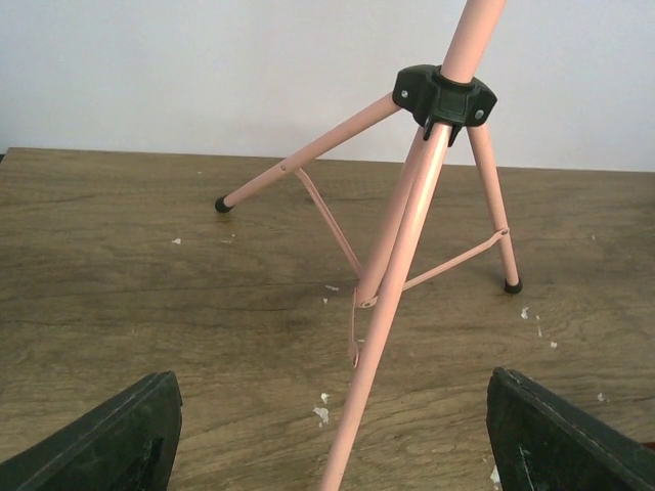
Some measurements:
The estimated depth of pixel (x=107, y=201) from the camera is 477 mm.
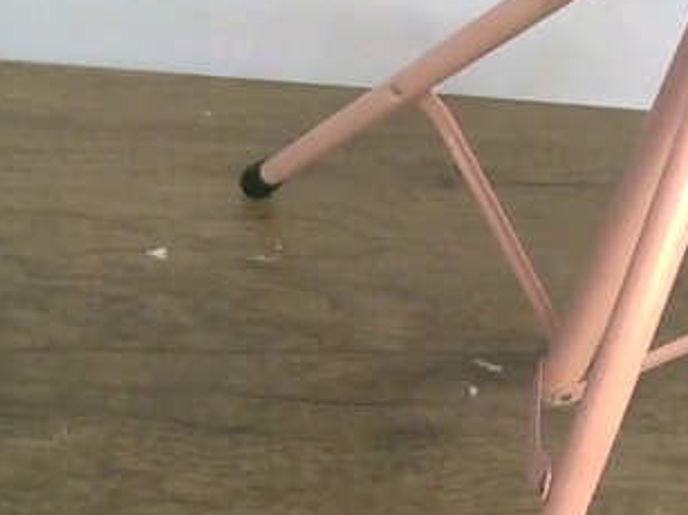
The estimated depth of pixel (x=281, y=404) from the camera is 419 mm.
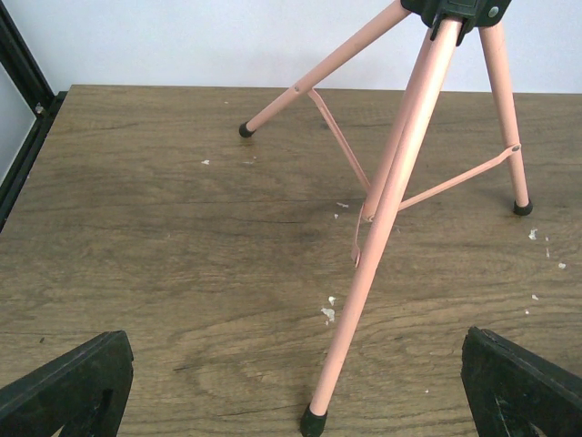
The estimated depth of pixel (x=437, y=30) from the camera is 199 mm.
